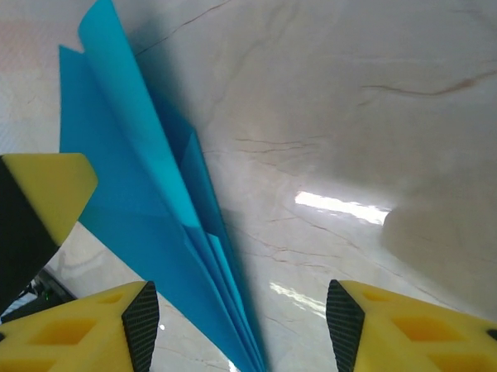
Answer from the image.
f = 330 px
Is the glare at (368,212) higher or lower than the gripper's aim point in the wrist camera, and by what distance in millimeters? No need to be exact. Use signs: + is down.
-17
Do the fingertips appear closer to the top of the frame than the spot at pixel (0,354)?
yes
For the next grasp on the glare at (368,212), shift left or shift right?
right
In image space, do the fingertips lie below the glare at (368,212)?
yes
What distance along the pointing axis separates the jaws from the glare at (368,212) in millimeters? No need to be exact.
18
